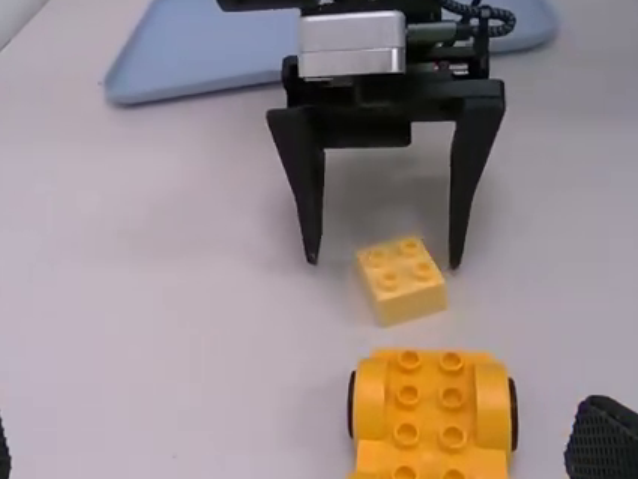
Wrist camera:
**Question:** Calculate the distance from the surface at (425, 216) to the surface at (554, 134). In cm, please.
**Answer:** 11.1

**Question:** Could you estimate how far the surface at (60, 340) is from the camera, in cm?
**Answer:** 30.2

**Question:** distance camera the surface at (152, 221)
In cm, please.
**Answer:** 36.7

